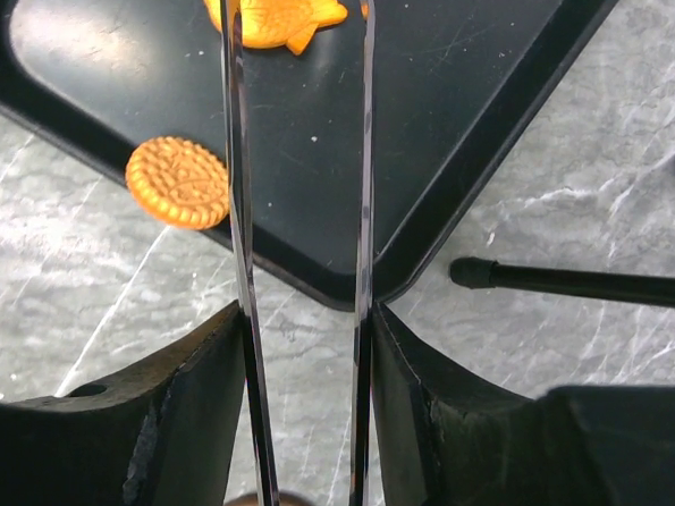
Test item: indicate whether the fish-shaped orange pastry is located left or right of the gripper. Answer: left
How far should the end effector advance along its axis to be level with the fish-shaped orange pastry in mm? Answer: 127
How far to go forward till I'm level with the black tray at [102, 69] in mm? Answer: 114
State whether the round orange biscuit at [175, 177] appears left or right of the gripper. Answer: left
Robot, how far forward along the approach axis is the round orange biscuit at [175, 177] from your fingertips in mm? Answer: 69
